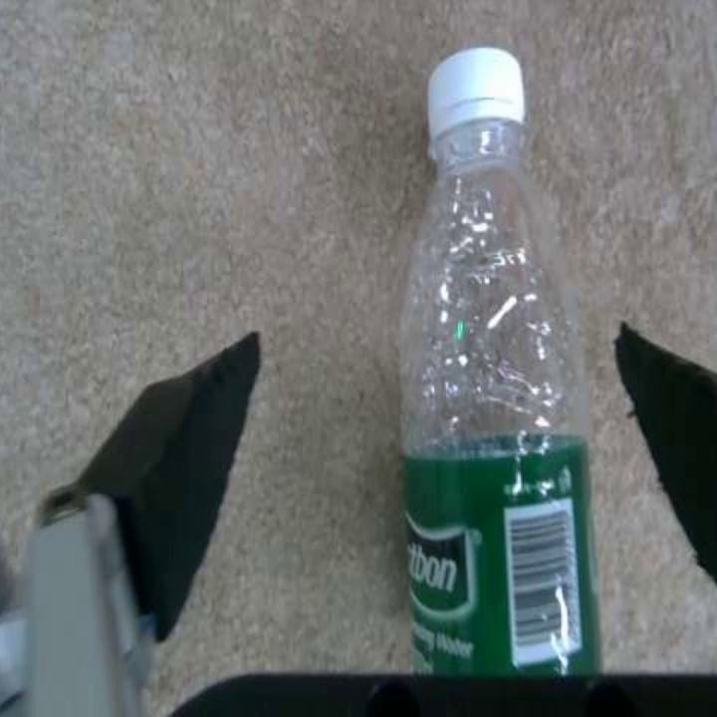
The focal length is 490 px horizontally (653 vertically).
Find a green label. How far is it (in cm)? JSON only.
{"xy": [499, 521], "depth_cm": 13.1}
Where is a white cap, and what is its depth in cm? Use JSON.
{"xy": [476, 83], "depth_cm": 14.7}
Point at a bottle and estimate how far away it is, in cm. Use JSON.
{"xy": [503, 576], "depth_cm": 12.9}
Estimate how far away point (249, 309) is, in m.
0.16
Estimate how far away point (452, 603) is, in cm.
13.4
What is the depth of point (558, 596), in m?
0.13
